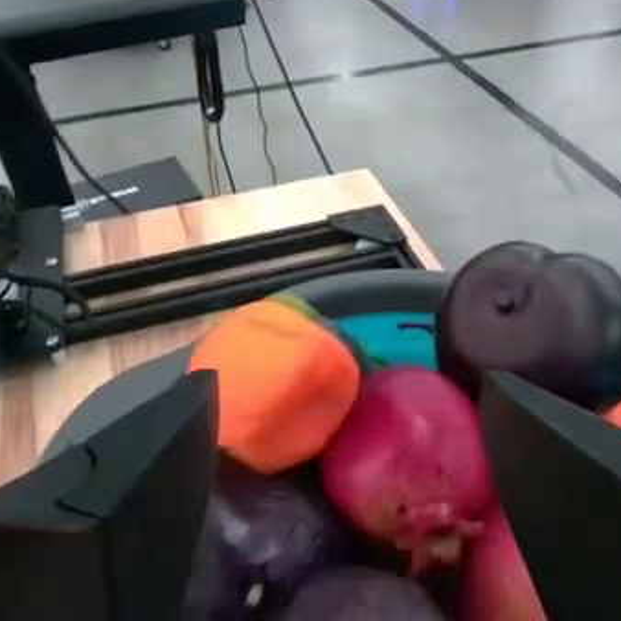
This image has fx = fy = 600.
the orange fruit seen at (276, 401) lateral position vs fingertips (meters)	left: 0.015
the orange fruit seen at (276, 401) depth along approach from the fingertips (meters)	0.018
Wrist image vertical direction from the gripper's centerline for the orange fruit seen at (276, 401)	down
